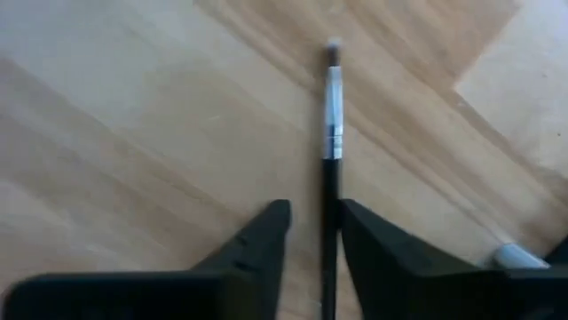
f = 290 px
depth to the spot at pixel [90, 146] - 9.1 cm
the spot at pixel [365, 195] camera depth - 10.7 cm
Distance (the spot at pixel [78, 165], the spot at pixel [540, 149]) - 16.6 cm
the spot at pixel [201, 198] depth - 10.0 cm
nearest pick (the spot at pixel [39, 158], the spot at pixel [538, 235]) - The spot at pixel [39, 158]
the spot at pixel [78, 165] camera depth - 9.2 cm
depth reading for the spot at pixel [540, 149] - 10.9 cm
